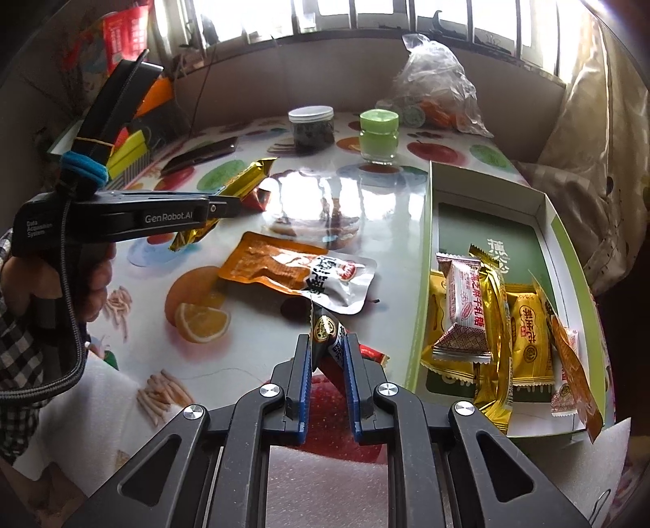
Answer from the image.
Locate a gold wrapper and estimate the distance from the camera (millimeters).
x=243, y=183, 205 mm

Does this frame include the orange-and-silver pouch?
yes

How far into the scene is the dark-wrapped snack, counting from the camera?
116 mm

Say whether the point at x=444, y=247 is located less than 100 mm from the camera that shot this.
no

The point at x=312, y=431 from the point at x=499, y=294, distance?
144 mm

